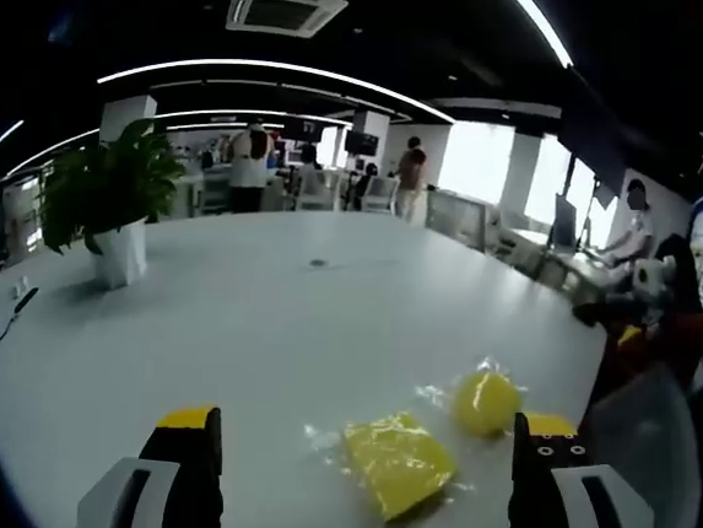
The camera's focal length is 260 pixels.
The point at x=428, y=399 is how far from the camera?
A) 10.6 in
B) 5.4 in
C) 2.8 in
A)
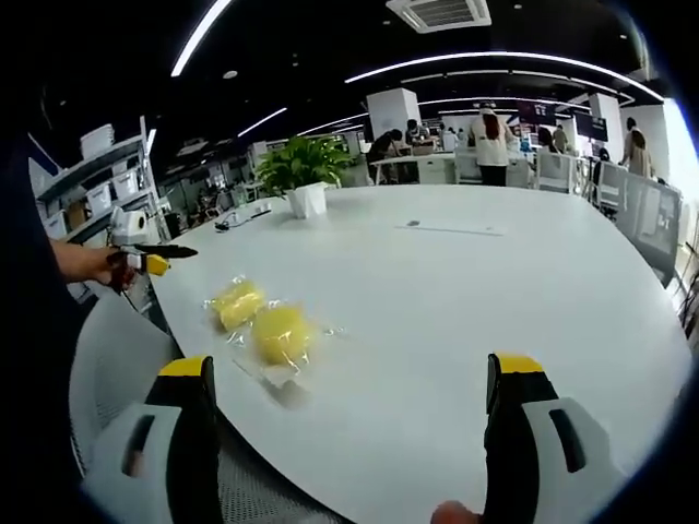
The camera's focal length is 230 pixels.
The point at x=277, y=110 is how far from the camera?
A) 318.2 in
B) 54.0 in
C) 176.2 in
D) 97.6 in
C)
